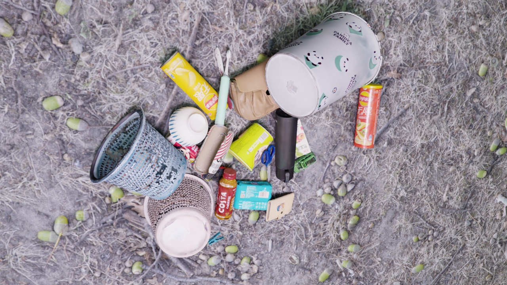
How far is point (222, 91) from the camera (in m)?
1.024
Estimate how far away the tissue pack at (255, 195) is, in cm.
120.3
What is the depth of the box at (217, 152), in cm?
107.1
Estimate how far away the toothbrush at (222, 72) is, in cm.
106.3
